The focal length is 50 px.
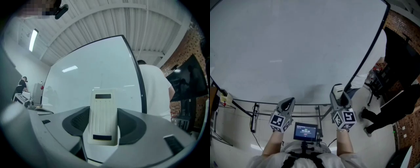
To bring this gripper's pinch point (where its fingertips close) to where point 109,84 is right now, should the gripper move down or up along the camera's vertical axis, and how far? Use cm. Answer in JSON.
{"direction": "up", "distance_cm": 5.1}

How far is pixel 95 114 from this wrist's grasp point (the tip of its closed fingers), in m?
0.027

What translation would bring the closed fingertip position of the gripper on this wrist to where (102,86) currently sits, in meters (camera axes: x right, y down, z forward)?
(-0.003, -0.041, 0.092)

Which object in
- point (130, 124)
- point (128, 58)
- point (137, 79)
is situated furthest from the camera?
point (128, 58)

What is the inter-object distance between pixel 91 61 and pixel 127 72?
0.207 meters

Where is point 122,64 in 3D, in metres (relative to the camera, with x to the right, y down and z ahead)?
(0.078, -0.085, 0.206)

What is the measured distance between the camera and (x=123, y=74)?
0.627 feet

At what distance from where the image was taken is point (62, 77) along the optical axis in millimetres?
300

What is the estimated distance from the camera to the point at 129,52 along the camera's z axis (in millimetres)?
220

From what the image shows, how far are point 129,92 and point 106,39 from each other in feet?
1.362

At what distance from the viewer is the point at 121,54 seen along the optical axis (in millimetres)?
225

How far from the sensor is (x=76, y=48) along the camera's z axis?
1.286 meters

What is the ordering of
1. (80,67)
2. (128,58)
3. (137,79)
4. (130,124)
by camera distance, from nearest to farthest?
(130,124) < (137,79) < (128,58) < (80,67)

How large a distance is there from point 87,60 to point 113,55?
15.2 cm

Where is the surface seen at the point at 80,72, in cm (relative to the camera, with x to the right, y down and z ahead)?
(-14.1, -5.9, 25.6)

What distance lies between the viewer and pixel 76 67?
0.931 ft

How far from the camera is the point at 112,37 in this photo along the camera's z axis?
308mm

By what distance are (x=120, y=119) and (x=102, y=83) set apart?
15.0 cm

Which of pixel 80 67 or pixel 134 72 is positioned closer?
pixel 134 72

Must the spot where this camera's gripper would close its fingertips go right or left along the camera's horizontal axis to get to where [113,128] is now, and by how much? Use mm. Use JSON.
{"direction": "right", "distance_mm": 21}

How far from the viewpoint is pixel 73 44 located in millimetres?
1160

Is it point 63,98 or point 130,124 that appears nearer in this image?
point 130,124

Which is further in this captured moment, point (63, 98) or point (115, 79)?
point (63, 98)

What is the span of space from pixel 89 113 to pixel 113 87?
126 millimetres

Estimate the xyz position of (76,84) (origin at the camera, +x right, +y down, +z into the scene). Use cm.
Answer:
(-15.5, 0.7, 23.8)

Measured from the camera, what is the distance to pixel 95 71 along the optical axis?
0.230 meters

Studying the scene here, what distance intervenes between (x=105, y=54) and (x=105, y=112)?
272 millimetres
